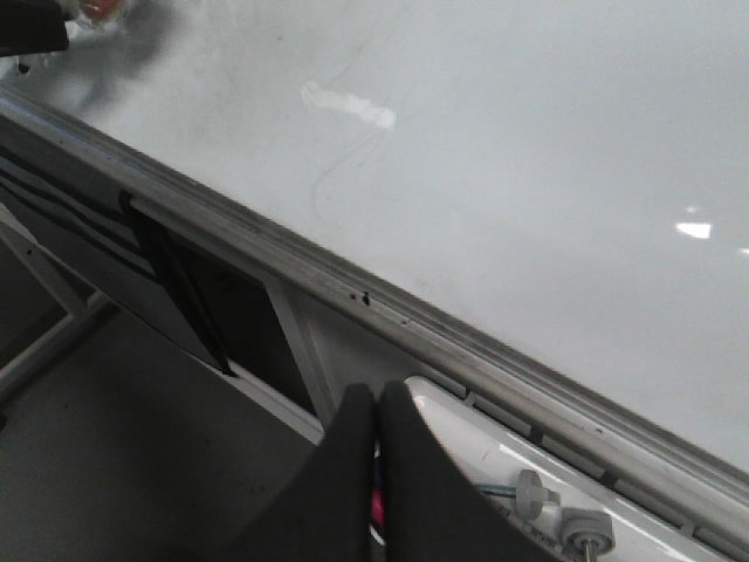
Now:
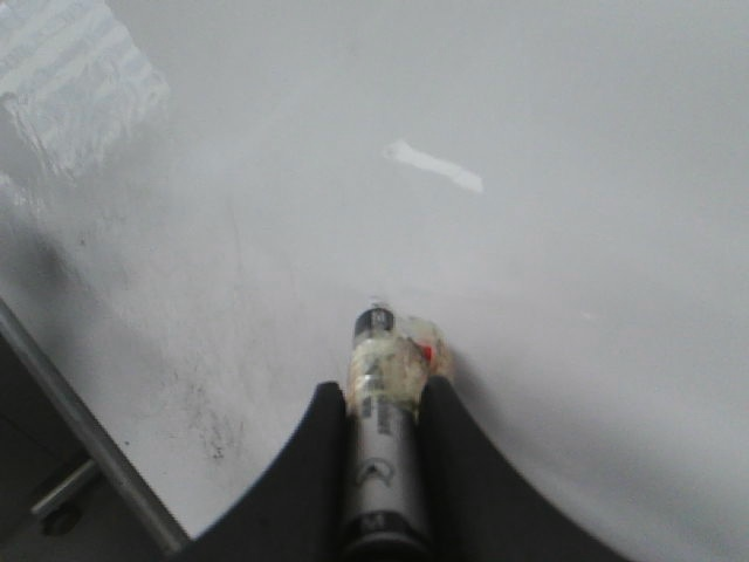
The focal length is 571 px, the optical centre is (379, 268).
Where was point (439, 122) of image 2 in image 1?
out of view
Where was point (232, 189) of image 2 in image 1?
out of view
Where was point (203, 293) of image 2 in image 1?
out of view
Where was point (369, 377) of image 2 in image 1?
moved
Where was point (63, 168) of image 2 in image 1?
out of view
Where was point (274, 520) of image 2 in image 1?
on the gripper
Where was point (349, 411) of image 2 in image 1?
on the gripper
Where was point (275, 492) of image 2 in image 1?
on the gripper
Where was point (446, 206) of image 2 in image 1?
out of view
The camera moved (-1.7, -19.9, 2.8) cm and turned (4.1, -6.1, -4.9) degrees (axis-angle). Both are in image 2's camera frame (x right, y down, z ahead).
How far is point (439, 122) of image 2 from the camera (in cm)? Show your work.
Same point in image 1: out of view, so can't triangulate
Depth by eye ≈ 19.4 cm
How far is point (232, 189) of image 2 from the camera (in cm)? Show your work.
Same point in image 1: out of view, so can't triangulate
Depth by eye ≈ 25.9 cm
